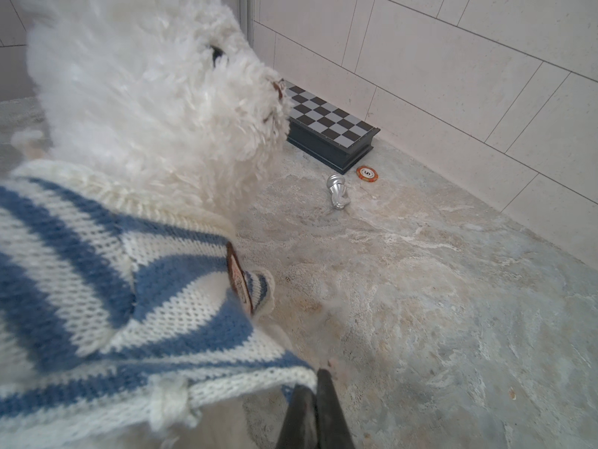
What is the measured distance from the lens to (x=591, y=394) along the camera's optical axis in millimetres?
258

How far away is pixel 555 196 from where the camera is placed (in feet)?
1.354

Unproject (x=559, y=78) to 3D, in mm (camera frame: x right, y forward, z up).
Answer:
(376, 364, 196)

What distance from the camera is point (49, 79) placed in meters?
0.100

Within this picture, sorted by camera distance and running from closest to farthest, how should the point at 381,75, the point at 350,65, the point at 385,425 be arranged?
the point at 385,425
the point at 381,75
the point at 350,65

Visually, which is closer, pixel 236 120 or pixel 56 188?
pixel 56 188

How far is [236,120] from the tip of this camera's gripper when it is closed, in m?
0.103

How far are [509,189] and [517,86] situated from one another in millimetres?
160

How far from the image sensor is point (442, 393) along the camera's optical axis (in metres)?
0.237

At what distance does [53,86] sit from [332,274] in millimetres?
270

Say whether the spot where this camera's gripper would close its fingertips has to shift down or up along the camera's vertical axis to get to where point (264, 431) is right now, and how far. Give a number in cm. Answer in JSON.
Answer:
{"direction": "down", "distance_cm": 10.3}

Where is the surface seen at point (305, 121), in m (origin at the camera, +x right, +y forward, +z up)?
(0.012, 0.465, 0.170)

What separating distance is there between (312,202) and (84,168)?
31.9cm

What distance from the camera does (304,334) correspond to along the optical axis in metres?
0.256

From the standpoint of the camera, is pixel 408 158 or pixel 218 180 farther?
pixel 408 158

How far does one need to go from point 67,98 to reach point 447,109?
54.3 centimetres

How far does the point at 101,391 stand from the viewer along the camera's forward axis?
0.062 metres

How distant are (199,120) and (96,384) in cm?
8.7

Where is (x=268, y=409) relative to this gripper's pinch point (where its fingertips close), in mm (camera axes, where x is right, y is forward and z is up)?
(-29, 119, -93)

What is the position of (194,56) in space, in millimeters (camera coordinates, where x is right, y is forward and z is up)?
(-41, 105, 61)

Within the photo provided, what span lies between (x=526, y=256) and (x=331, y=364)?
369mm

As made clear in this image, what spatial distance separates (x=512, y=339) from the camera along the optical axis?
11.30 inches

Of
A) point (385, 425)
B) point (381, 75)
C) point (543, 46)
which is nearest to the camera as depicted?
point (385, 425)

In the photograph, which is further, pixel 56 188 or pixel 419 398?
pixel 419 398

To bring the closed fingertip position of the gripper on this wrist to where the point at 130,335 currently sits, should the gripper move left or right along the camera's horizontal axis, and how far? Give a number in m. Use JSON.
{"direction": "left", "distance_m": 0.049}

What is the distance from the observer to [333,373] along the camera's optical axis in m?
0.235

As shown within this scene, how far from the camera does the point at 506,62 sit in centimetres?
39.6
